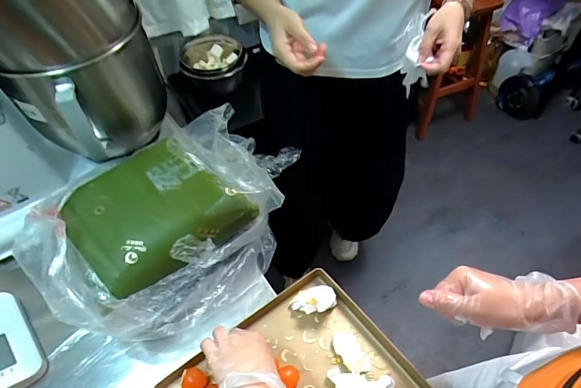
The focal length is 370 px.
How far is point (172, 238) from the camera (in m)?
0.468
